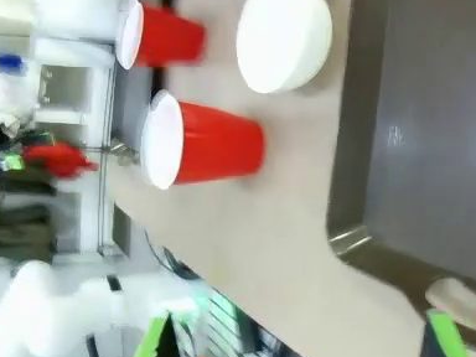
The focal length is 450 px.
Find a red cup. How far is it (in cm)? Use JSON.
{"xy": [192, 143], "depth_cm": 42.9}
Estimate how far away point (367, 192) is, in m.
0.365
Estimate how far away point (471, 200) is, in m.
0.285
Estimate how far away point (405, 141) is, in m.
0.331
